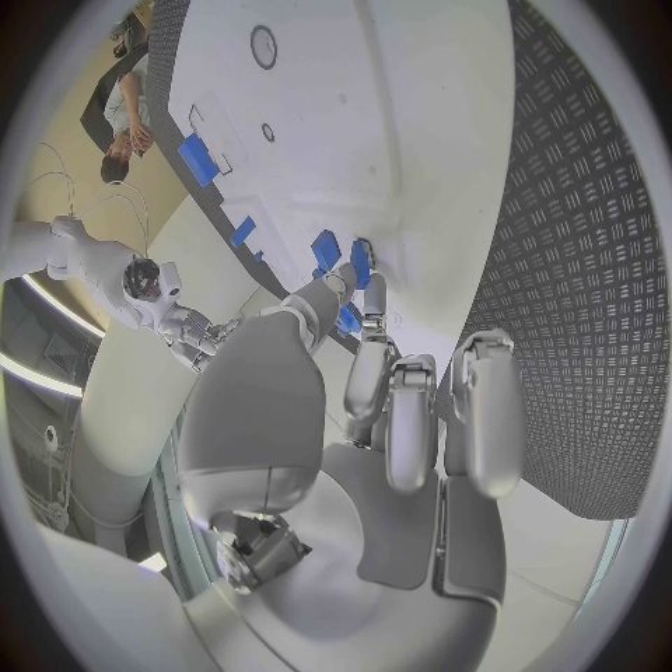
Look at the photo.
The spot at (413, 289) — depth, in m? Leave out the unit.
0.137
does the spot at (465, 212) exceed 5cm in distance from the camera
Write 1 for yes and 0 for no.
1
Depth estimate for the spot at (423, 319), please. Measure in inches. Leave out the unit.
6.1
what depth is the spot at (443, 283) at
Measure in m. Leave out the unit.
0.113
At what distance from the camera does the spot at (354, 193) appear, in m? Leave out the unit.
0.108
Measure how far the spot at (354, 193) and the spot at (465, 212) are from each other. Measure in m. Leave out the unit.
0.067
